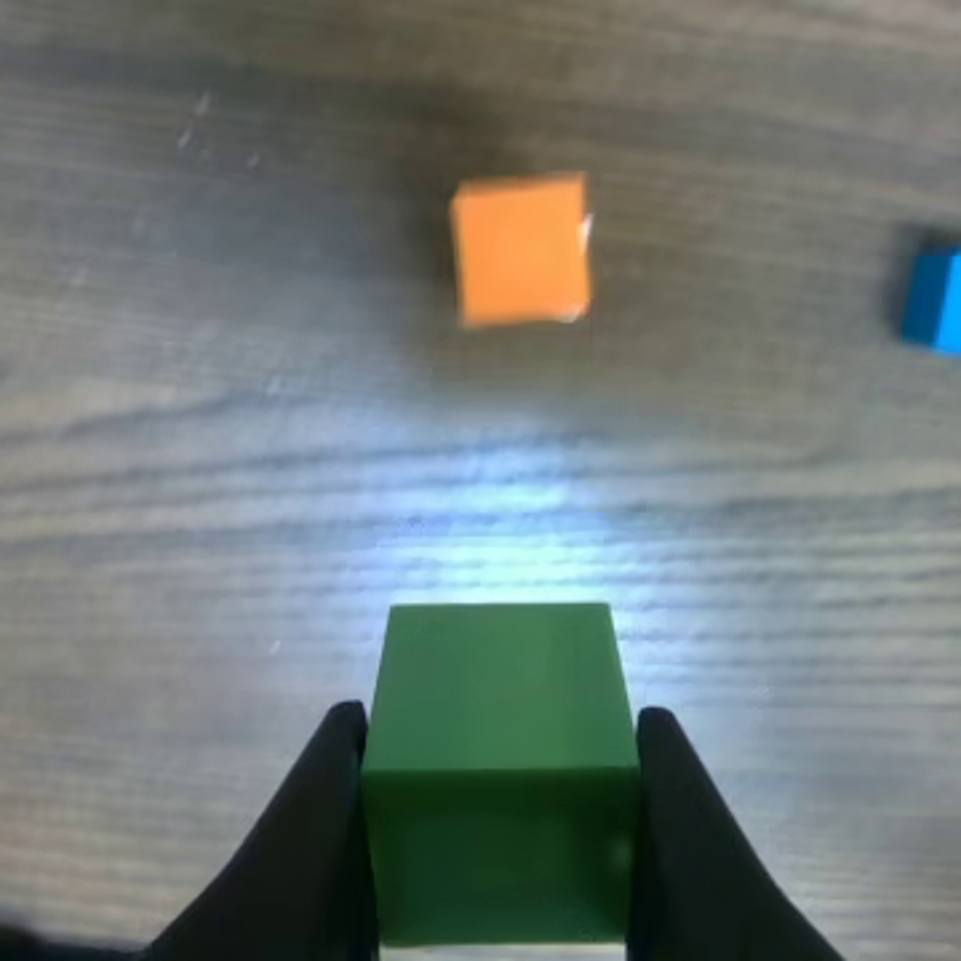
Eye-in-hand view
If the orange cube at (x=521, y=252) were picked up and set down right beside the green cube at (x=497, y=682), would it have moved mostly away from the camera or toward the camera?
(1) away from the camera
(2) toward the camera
(2) toward the camera
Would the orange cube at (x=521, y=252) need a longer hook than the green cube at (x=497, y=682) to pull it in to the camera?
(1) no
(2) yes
(2) yes
